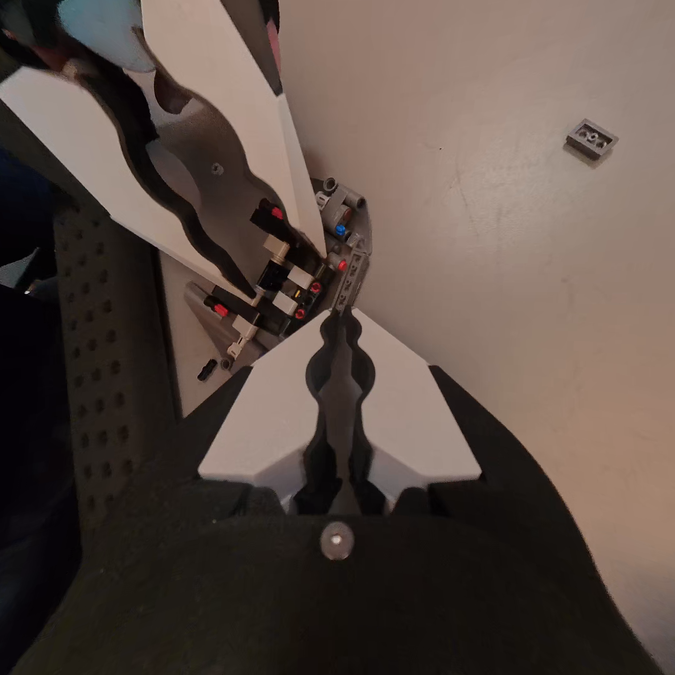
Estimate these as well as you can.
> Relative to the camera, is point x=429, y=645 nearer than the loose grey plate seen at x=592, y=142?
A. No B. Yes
B
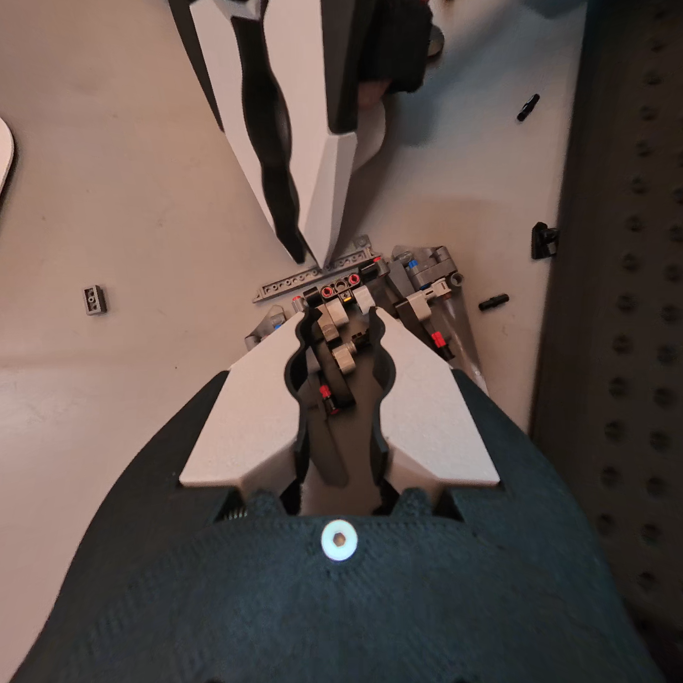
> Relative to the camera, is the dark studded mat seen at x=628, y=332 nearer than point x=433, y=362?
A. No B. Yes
A
